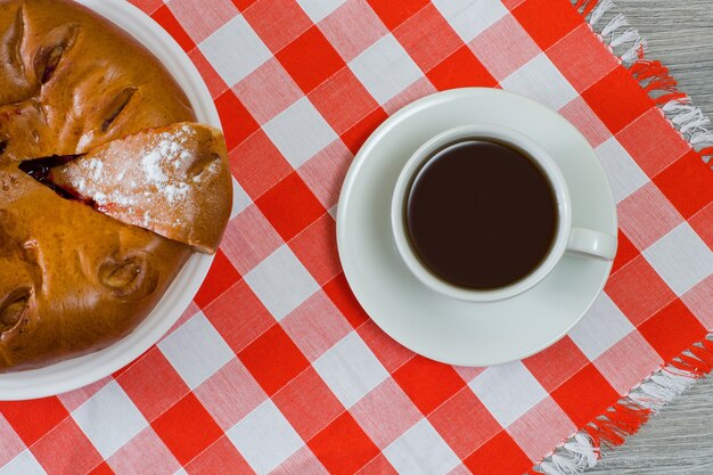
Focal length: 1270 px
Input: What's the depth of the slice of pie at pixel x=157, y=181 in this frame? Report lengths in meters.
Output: 0.590 m
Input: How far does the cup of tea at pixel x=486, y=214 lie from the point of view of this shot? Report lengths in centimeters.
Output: 64.8 cm
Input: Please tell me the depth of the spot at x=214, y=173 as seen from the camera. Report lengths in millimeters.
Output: 604 mm
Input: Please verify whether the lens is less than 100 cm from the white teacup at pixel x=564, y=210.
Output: yes
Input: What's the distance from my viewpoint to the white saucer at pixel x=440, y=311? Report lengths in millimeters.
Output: 676 mm
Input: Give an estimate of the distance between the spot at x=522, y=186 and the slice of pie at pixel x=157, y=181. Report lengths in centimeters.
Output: 18.6 cm
